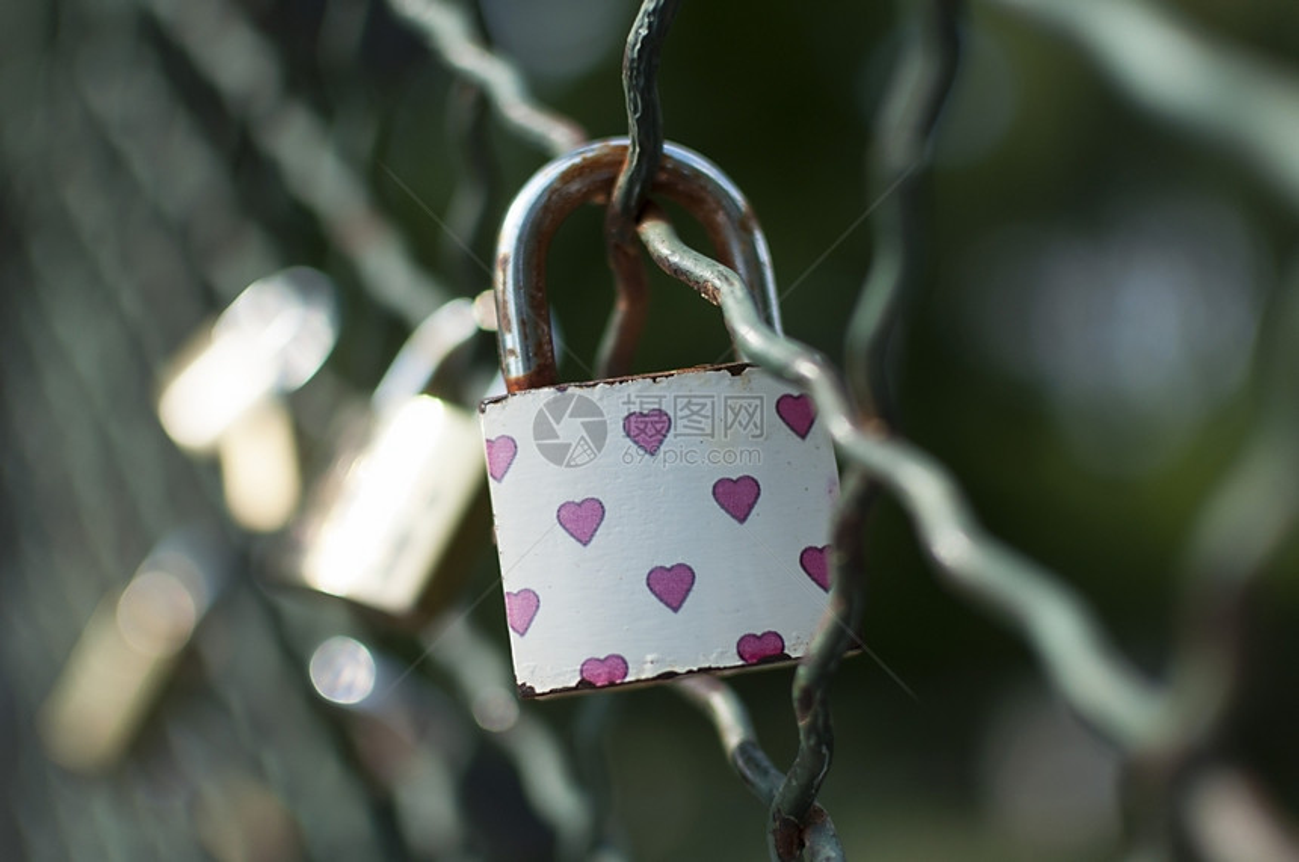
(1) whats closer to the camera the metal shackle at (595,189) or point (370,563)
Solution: The metal shackle at (595,189)
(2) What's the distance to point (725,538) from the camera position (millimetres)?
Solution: 233 mm
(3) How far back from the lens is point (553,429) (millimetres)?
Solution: 241 mm
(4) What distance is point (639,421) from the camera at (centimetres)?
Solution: 23.7 cm
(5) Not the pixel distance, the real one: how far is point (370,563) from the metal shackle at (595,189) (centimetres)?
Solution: 8.0 cm
